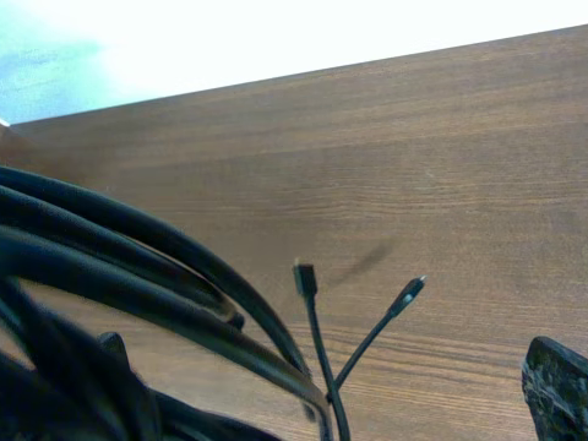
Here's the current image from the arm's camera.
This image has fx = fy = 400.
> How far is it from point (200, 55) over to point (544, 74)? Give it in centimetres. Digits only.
48.3
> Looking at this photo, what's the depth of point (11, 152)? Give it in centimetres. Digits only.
86.6
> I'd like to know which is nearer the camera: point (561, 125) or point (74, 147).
point (561, 125)
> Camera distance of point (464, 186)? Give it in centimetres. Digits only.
42.8
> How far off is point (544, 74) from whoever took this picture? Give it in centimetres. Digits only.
44.5
